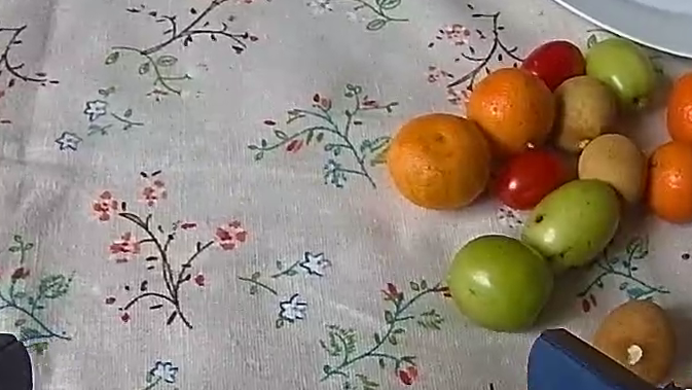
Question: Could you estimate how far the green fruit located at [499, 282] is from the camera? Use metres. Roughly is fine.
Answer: approx. 0.22 metres

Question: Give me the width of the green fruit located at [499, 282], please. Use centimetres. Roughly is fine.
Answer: approx. 3 centimetres

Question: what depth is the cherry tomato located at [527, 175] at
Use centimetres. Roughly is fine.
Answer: approx. 25 centimetres

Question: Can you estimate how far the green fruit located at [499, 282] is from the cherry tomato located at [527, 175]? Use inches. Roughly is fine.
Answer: approx. 2 inches

